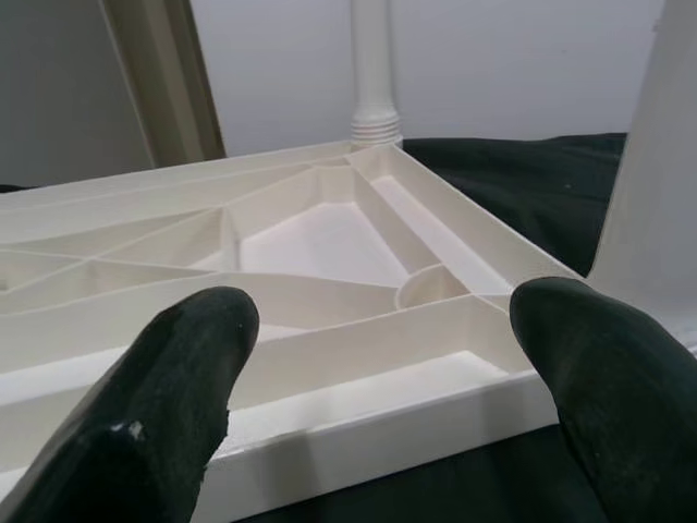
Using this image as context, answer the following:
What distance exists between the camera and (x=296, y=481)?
160mm

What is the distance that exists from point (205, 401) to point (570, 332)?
0.213 ft

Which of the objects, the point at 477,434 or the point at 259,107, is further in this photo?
the point at 259,107

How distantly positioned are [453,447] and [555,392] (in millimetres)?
103

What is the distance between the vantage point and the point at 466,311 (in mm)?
199

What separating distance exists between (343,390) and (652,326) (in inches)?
5.81

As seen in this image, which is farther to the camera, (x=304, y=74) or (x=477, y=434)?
(x=304, y=74)

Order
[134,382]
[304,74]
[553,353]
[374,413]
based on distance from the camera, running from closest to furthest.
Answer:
[134,382]
[553,353]
[374,413]
[304,74]

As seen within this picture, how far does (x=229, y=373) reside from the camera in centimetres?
8.5

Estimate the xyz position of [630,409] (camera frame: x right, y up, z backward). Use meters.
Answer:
(0.041, -0.023, -0.065)

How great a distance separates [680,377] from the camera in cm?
6.1

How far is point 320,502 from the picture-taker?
0.16m

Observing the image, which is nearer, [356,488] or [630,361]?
[630,361]

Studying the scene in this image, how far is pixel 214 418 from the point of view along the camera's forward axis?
0.08 metres

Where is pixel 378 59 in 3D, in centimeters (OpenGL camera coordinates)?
(3.0, 20.5, -46.3)

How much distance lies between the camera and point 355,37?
1.505 ft

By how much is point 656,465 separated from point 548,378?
0.03m

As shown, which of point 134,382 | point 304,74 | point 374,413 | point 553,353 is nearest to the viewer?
point 134,382

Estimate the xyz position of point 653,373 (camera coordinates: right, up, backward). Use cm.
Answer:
(4.3, -1.7, -6.3)

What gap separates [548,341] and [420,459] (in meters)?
0.11

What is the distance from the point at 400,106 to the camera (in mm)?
481

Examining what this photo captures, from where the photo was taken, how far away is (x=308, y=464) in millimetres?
158
